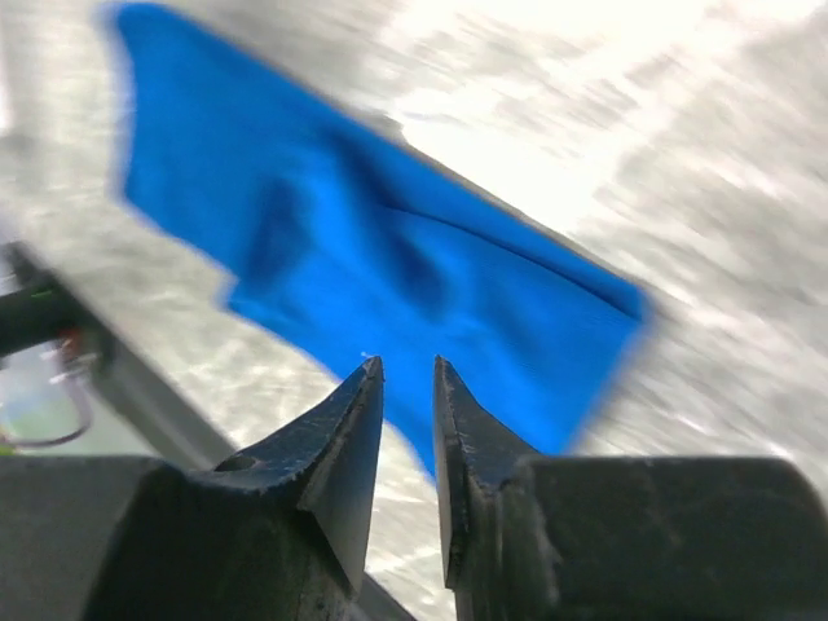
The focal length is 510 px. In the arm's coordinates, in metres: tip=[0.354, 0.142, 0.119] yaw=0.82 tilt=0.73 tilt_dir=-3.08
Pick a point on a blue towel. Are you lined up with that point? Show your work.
Blue towel: at (360, 252)
Going straight down, the gripper lands at: (529, 282)
Error right in the picture ≈ -0.083 m
Error up in the picture ≈ 0.004 m
Picture right, in the arm's axes = (cos(yaw), sin(yaw)) = (cos(0.82), sin(0.82)) = (0.682, 0.731)
Picture up, in the arm's axes = (-sin(yaw), cos(yaw)) = (-0.731, 0.682)
Move = error right × picture right + error up × picture up = -0.083 × (0.682, 0.731) + 0.004 × (-0.731, 0.682) = (-0.060, -0.058) m
Target = tip + move = (0.354, 0.142) + (-0.060, -0.058) = (0.294, 0.084) m
Length of the move = √((-0.060)² + (-0.058)²) = 0.083 m
Lined up (within 0.02 m)? 0.083 ≥ 0.02, so no
